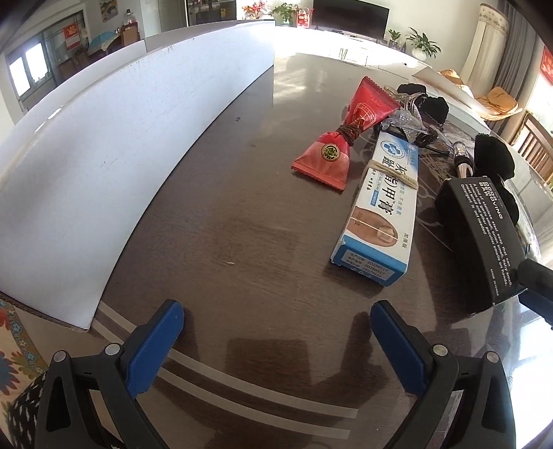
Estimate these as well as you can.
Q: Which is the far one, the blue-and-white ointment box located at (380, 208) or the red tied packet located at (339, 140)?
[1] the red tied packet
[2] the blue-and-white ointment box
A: 1
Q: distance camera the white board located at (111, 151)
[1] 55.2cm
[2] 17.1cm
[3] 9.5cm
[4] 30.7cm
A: 3
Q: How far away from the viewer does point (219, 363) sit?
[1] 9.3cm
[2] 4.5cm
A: 1
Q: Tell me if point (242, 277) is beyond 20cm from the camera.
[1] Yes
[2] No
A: 2
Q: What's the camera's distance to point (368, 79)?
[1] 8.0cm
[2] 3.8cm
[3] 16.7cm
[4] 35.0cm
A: 3
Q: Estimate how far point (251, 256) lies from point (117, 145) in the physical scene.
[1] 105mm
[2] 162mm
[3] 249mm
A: 1
